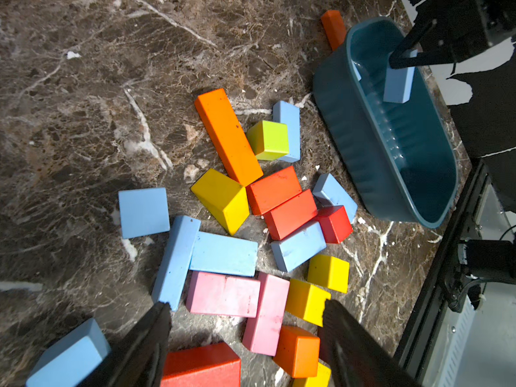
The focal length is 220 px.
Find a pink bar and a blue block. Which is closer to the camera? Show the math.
Pink bar: pixel (219, 294), depth ~ 17.8 cm
Blue block: pixel (145, 219), depth ~ 14.8 cm
Comparison: 14.8 < 17.8
Closer: blue block
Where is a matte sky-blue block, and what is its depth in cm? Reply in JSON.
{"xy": [221, 254], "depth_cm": 18.4}
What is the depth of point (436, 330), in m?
0.345
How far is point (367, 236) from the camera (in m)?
0.303
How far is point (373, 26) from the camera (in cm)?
27.8
